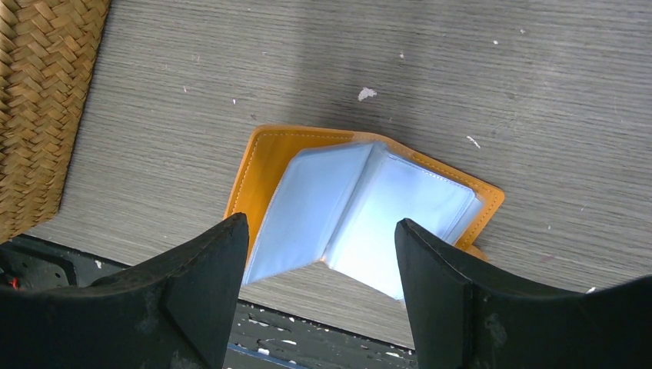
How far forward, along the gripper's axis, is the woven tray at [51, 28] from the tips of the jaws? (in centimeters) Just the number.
9.2
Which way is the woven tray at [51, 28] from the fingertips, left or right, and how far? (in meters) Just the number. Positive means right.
-0.143
